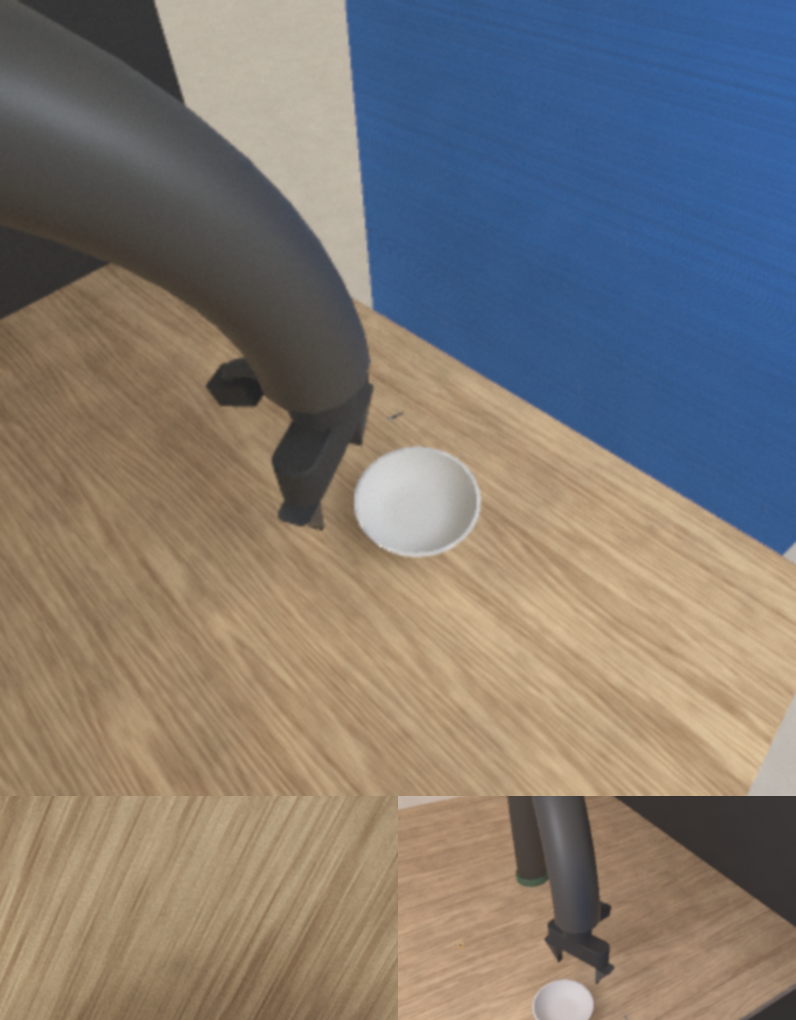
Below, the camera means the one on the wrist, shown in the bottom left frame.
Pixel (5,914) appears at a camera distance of 14.1 centimeters.
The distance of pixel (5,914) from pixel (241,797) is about 5.3 centimeters.
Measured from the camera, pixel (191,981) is 14.9 centimeters away.
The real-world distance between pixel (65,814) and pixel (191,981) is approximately 4.3 centimeters.
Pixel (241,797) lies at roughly 13.8 centimeters from the camera.
